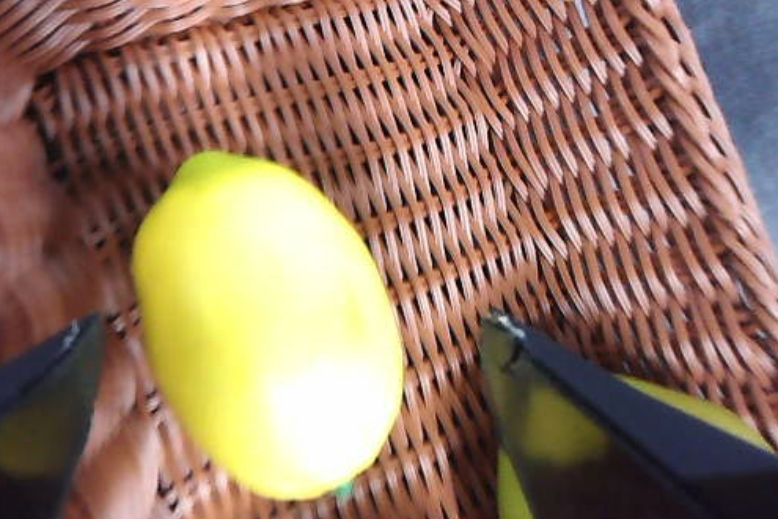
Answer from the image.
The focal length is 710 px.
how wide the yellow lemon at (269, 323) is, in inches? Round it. 2 in
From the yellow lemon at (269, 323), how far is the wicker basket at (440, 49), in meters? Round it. 0.13 m
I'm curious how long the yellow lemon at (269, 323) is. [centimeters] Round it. 8 cm
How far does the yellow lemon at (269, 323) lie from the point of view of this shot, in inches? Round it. 6 in
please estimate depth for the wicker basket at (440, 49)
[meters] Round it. 0.23 m
